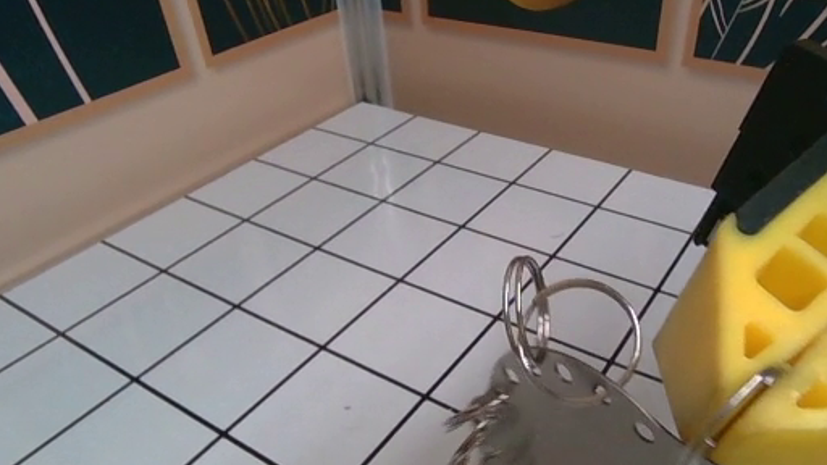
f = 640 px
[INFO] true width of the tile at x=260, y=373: 9cm.
